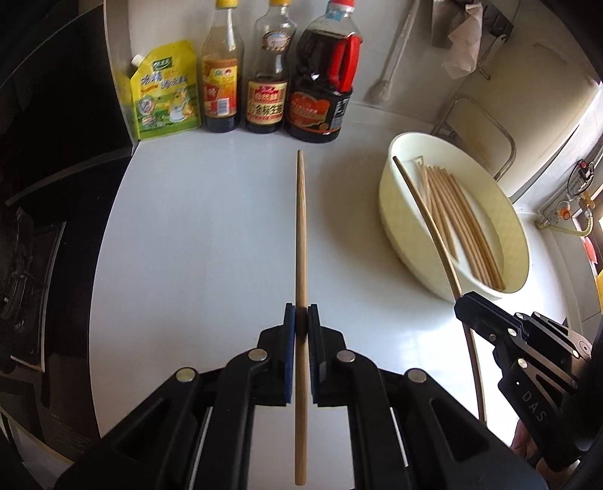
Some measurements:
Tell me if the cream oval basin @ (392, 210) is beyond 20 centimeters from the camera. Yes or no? yes
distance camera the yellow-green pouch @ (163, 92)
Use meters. 0.275 meters
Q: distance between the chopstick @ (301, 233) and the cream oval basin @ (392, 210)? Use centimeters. 15.5 centimeters
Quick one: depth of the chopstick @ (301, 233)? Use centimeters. 14.8 centimeters
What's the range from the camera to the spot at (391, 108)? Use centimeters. 41.4 centimeters
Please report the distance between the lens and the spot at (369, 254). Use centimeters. 27.7 centimeters
